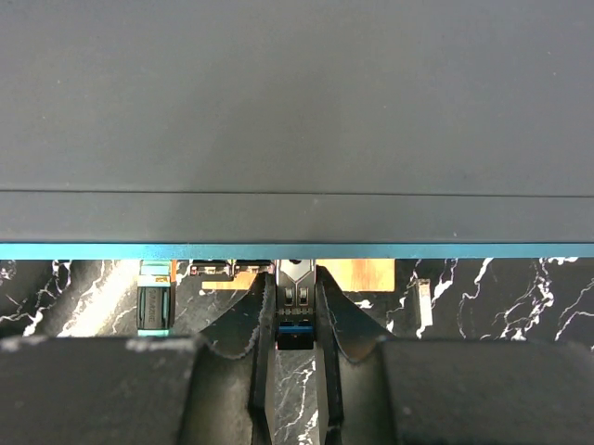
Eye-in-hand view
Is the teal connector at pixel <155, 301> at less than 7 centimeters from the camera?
Nope
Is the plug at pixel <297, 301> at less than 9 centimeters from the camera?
Nope
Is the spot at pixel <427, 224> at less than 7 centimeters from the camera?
Nope
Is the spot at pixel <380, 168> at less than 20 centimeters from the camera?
Yep
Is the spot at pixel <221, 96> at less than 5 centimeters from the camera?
Nope
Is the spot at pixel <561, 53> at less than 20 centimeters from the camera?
Yep
